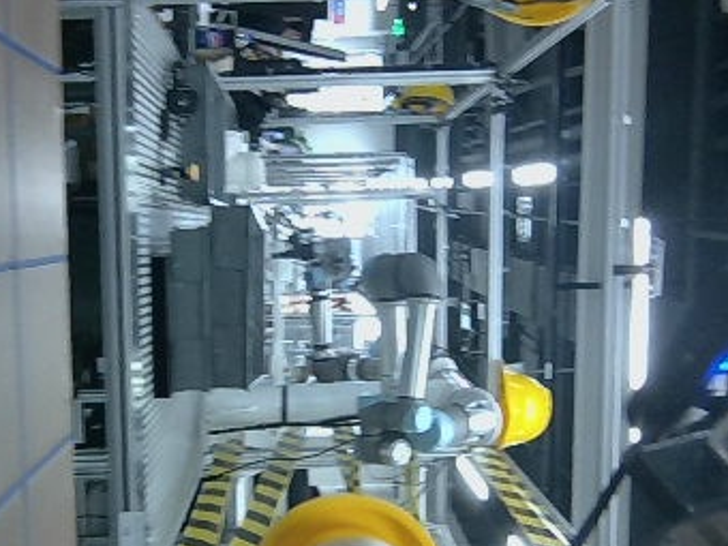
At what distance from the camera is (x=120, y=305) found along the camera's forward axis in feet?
5.929

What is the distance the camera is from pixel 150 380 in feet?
6.490

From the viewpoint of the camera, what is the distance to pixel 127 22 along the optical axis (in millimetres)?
1793

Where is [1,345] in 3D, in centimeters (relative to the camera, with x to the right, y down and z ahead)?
(-38.1, 7.6, 101.6)

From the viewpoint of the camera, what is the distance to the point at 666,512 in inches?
14.46

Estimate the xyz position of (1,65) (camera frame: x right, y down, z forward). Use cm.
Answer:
(-37.9, -21.7, 103.1)

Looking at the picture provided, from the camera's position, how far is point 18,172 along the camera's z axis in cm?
108.1

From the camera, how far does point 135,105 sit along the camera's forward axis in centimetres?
184.5

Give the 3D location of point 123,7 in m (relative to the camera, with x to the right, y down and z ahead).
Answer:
(-0.431, -0.474, 1.787)

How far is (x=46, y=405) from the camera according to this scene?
119.2 cm

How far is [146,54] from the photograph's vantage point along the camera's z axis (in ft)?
6.365

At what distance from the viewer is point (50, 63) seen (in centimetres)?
122.2
